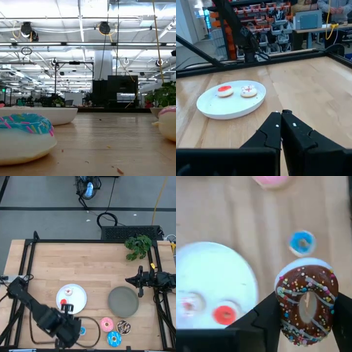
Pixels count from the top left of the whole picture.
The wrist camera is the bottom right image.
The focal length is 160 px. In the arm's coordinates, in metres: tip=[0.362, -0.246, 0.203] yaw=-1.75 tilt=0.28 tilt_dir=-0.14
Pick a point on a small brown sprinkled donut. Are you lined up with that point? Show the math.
Small brown sprinkled donut: pixel (307, 304)
Spot straight below the gripper: (302, 293)
Error right in the image ≈ 0.001 m
Error up in the image ≈ -0.001 m
Image right, in the arm's axes = (cos(yaw), sin(yaw)) = (cos(-1.75), sin(-1.75)) = (-0.178, -0.984)
Image up, in the arm's axes = (-sin(yaw), cos(yaw)) = (0.984, -0.178)
Move = error right × image right + error up × image up = 0.001 × (-0.178, -0.984) + (-0.001) × (0.984, -0.178) = (-0.001, -0.001) m
Target = tip + move = (0.362, -0.246) + (-0.001, -0.001) = (0.361, -0.247) m
Length of the move = √((-0.001)² + (-0.001)²) = 0.001 m
Lined up (within 0.02 m)? 0.001 < 0.02, so yes
